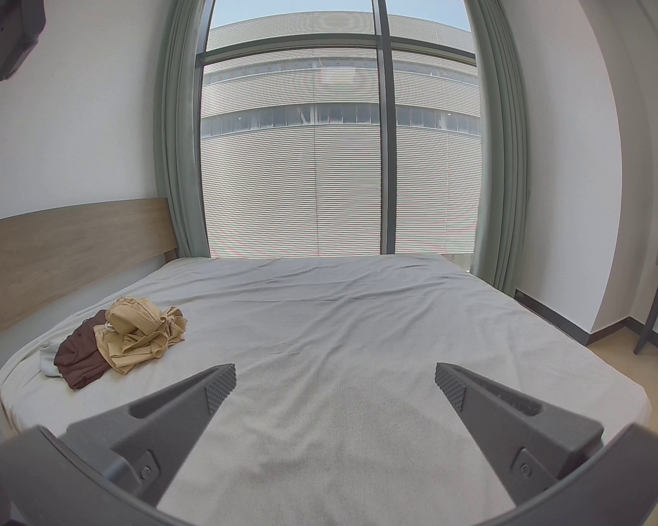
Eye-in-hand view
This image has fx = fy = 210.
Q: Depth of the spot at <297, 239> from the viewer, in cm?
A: 160.7 cm.
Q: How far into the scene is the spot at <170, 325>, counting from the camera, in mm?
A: Its depth is about 577 mm.
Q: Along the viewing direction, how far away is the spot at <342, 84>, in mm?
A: Looks like 1305 mm.
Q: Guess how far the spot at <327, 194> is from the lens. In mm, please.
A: 1526 mm or so.
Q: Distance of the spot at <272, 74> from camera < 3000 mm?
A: yes
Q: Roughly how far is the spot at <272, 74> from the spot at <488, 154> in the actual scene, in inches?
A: 67.2 in
